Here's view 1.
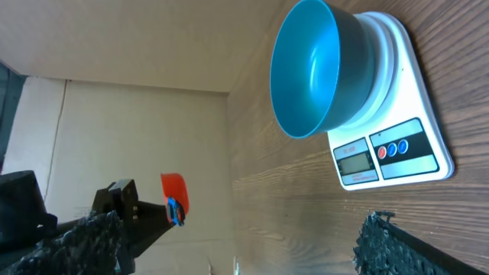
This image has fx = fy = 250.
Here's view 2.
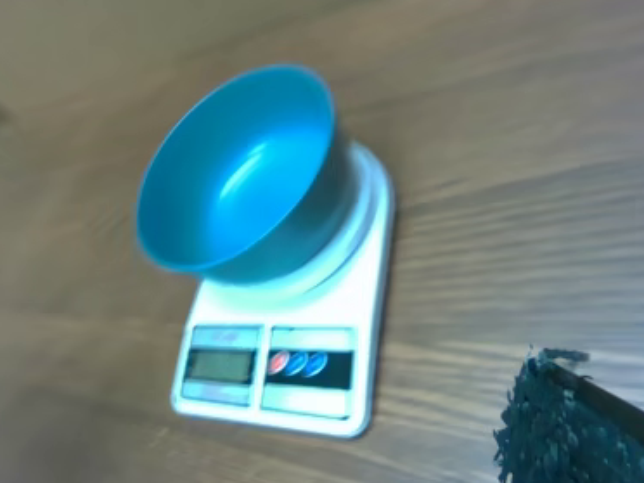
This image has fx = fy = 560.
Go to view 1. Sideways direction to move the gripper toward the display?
right
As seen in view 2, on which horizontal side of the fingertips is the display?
left
